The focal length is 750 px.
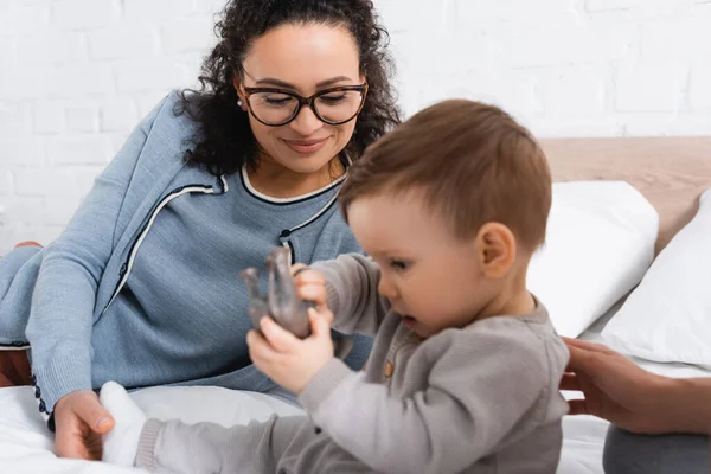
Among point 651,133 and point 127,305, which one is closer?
point 127,305

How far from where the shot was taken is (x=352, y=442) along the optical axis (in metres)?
0.65

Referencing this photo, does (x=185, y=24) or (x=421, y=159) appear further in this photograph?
(x=185, y=24)

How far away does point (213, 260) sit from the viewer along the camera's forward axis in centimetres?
126

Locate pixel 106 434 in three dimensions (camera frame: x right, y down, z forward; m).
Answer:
(-0.30, 0.24, 0.91)

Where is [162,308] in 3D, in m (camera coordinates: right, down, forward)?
(-0.33, 0.12, 1.27)

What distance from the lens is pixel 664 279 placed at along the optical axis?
131 centimetres

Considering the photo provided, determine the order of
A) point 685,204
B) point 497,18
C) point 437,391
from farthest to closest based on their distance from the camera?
1. point 497,18
2. point 685,204
3. point 437,391

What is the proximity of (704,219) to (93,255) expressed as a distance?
3.60ft

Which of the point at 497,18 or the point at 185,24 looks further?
the point at 185,24

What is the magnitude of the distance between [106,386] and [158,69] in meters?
1.54

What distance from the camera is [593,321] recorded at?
1.41 meters

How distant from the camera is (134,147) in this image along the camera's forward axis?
1319 mm

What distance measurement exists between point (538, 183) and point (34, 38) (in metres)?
2.35

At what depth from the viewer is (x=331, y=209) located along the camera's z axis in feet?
4.19

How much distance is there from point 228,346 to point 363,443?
2.15 feet

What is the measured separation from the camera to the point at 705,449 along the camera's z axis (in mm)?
745

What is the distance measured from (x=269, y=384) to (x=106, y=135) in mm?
1541

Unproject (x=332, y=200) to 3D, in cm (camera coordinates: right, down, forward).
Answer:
(-4, -6, 127)

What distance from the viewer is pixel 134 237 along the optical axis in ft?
4.06

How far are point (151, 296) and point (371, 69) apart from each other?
0.55 metres

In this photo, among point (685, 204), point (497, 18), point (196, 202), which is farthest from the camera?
point (497, 18)

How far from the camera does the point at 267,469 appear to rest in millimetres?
851
